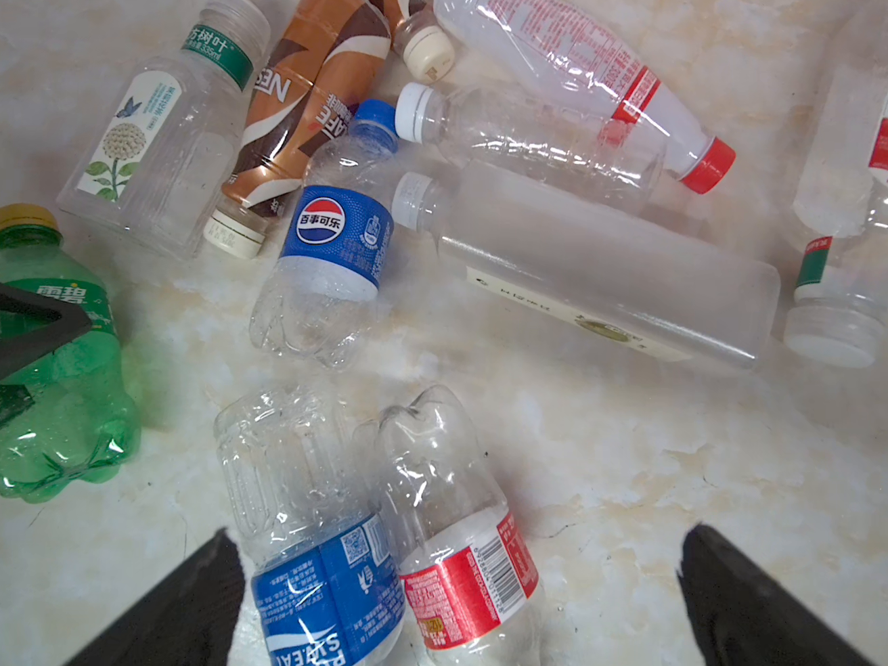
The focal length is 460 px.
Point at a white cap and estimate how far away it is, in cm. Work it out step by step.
Location: (837, 336)
Endpoints: (825, 363), (839, 307)
Size in the image = √((839 - 825)² + (363 - 307)²) = 58 px
True size ≈ 3.0 cm
Depth = focal length × true size / size in the image = 460 × 3.0 / 58 = 23.8 cm
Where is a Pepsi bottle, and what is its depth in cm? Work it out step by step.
Location: (313, 313)
Endpoints: (294, 214), (387, 249)
Size in the image = √((387 - 294)² + (249 - 214)²) = 99 px
True size ≈ 5.3 cm
Depth = focal length × true size / size in the image = 460 × 5.3 / 99 = 24.6 cm
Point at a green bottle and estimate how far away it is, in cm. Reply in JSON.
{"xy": [61, 420], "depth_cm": 22.7}
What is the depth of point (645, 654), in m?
0.240
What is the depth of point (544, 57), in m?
0.268
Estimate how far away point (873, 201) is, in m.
0.235
